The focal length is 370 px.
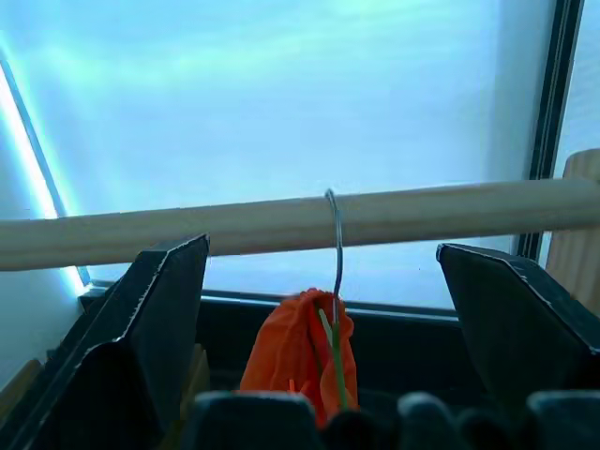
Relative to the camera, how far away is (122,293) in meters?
0.066

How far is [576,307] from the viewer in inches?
2.53

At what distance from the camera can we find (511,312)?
7.4 centimetres

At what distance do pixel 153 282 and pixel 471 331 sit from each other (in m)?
0.075

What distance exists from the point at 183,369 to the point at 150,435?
15 mm

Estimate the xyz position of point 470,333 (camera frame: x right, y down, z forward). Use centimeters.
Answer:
(4.3, 2.7, 9.1)

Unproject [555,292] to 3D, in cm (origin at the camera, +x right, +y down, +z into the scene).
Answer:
(4.8, 1.3, 6.8)

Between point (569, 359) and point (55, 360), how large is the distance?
0.081 m

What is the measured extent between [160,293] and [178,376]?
1.9cm

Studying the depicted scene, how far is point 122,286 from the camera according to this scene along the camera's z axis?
6.8cm

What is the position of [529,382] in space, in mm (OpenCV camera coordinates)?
(44, 30, 69)

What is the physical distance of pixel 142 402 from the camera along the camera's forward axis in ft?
0.208

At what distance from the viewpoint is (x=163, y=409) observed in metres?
0.067

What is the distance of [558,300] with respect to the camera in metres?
0.066

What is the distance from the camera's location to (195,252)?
0.094 meters

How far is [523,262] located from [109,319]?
0.080 m

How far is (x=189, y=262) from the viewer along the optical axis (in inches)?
3.48
